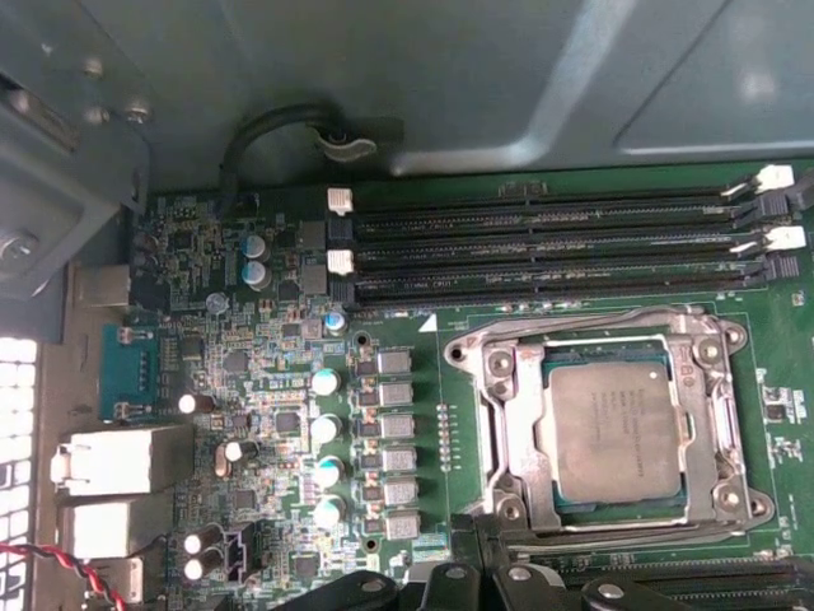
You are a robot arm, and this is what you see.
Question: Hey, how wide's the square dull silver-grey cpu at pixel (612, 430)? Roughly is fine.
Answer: 4 cm.

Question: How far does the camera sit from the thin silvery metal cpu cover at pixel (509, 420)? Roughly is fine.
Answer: 16 cm.

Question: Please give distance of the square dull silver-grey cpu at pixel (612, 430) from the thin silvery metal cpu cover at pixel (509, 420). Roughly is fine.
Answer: 3 cm.

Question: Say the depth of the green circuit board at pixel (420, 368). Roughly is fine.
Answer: 17 cm.

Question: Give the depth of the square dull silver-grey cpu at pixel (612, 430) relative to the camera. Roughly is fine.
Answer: 16 cm.

